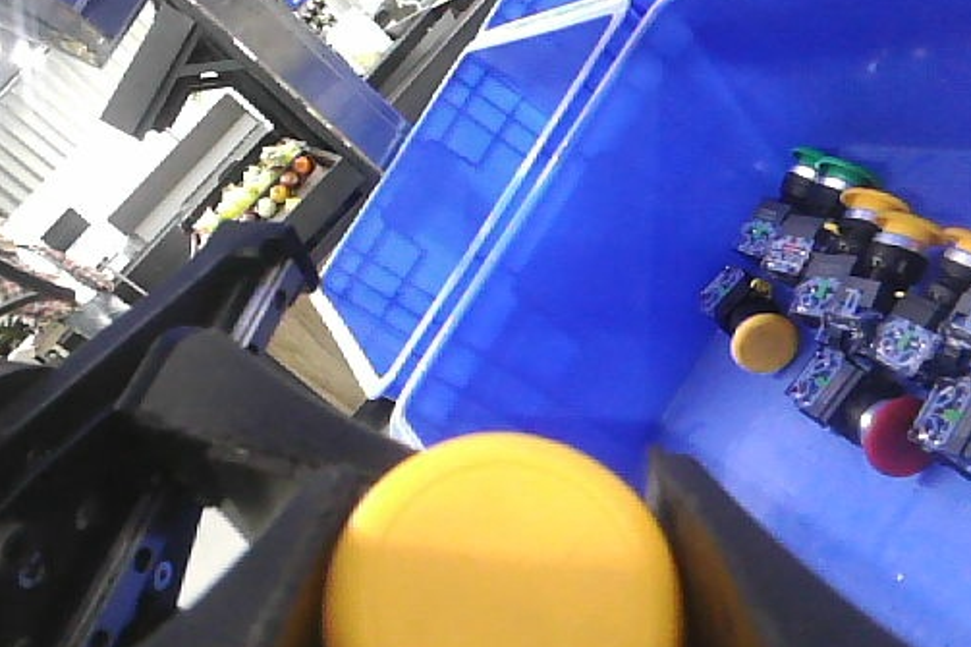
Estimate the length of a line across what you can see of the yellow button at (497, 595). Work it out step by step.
Actual size ≈ 3.4 cm
Edge pixels: (325, 595), (678, 595)
Apparent size = 678 - 325 = 353 px
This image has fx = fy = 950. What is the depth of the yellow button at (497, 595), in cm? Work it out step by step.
Depth = focal length * actual size / apparent size = 950 * 3.4 / 353 = 9.2 cm
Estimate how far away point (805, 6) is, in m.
0.484
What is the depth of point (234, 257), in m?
0.203
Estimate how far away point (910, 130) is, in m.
0.538
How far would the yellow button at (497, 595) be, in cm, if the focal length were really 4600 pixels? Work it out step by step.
Depth = focal length * actual size / apparent size = 4600 * 3.4 / 353 = 44.3 cm
